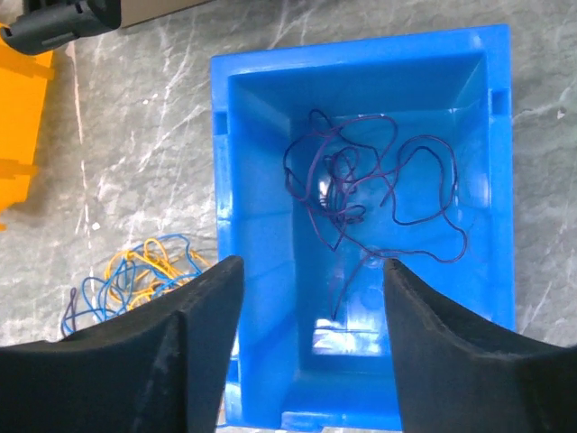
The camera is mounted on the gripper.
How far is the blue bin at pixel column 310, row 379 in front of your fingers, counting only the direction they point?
about 17 mm
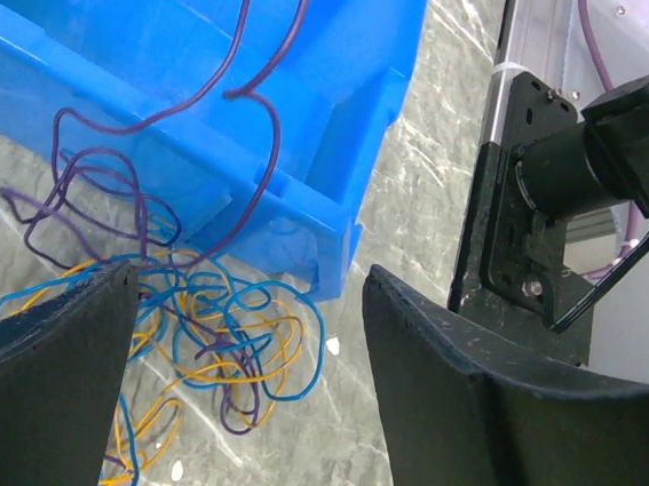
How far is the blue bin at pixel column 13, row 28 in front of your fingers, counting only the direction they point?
about 52 mm
